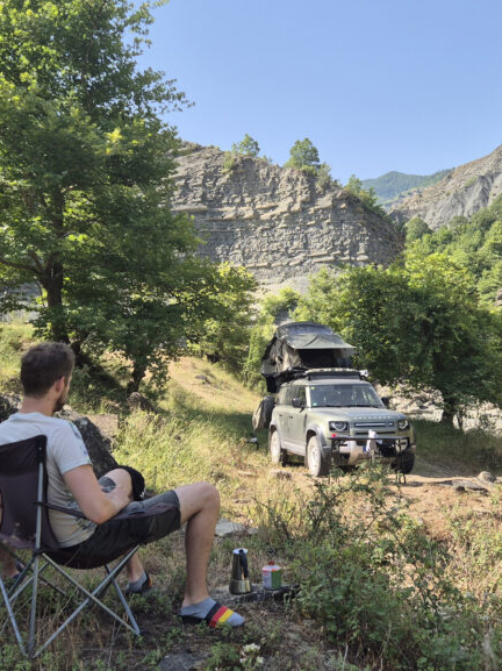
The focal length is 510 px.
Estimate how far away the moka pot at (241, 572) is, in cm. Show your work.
Edges: (240, 547), (240, 595)
Real size ~ 33.0 cm
Apparent size = 595 - 547 = 48 px
Depth = focal length * real size / apparent size = 510 * 33.0 / 48 = 350.6 cm
